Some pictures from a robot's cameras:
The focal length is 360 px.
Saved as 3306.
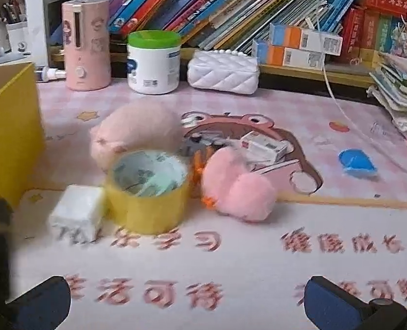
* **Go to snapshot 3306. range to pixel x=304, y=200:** 0.392 metres.
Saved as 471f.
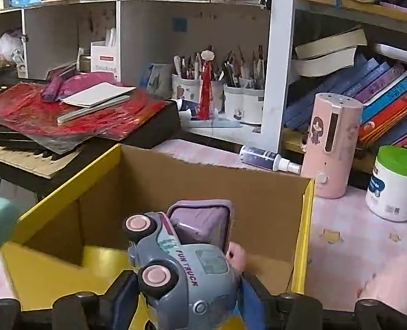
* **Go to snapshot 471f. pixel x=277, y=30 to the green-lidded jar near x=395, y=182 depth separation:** 0.095 metres.
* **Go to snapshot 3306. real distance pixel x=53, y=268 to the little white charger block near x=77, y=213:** 0.054 metres.
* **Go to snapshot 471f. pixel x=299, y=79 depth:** 0.697 metres.
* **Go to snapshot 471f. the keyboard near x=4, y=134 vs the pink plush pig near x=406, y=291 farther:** The keyboard.
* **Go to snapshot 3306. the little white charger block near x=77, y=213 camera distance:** 0.305 metres.
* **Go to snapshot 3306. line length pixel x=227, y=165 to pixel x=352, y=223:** 0.154 metres.
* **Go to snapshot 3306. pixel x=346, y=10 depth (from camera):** 0.682 metres.
